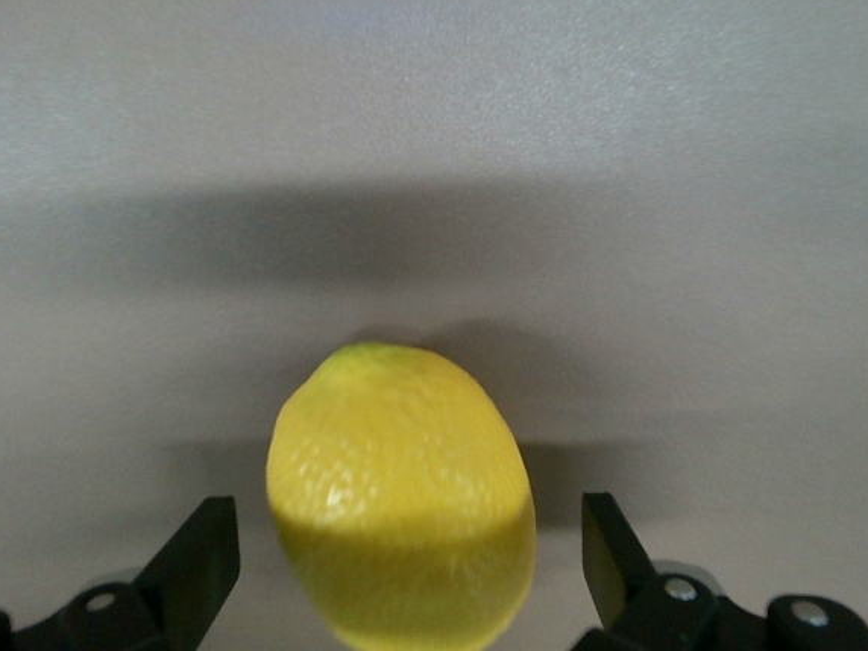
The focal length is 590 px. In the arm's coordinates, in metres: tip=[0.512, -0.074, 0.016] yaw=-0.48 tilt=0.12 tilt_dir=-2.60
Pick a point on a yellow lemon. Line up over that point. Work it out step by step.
Yellow lemon: at (401, 496)
Going straight down, the gripper lands at: (410, 502)
Offset right in the image ≈ 0.002 m
Offset up in the image ≈ 0.020 m
Image right, in the arm's axes = (cos(yaw), sin(yaw)) = (cos(-0.48), sin(-0.48)) = (0.887, -0.462)
Image up, in the arm's axes = (-sin(yaw), cos(yaw)) = (0.462, 0.887)
Move = offset right · image right + offset up · image up = 0.002 · (0.887, -0.462) + 0.020 · (0.462, 0.887) = (0.011, 0.017) m
Goal = tip + move = (0.512, -0.074) + (0.011, 0.017) = (0.523, -0.057) m
Length of the move = √(0.011² + 0.017²) = 0.02025 m
Lined up to begin with (within 0.02 m)? 0.02025 ≥ 0.02, so no
